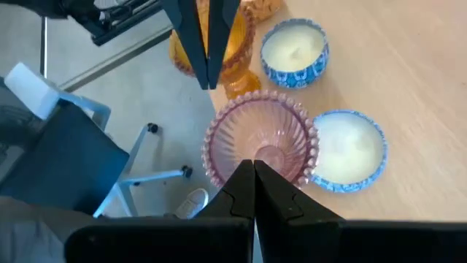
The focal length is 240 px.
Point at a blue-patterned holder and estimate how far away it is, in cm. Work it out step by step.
Position in the image: (297, 79)
Edges: (294, 18), (294, 88)
Span in the image = 88 − 18 = 70 px
Real span ≈ 6.6 cm
Depth = focal length × real span ÷ span in the image = 240 × 6.6 ÷ 70 = 22.6 cm
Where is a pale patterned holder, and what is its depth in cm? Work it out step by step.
Position in the image: (261, 128)
Edges: (205, 138), (317, 138)
Span in the image = 317 − 205 = 112 px
Real span ≈ 6.7 cm
Depth = focal length × real span ÷ span in the image = 240 × 6.7 ÷ 112 = 14.4 cm
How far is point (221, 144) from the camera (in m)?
0.150
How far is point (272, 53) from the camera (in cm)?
22.3
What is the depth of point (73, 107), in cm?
103.2
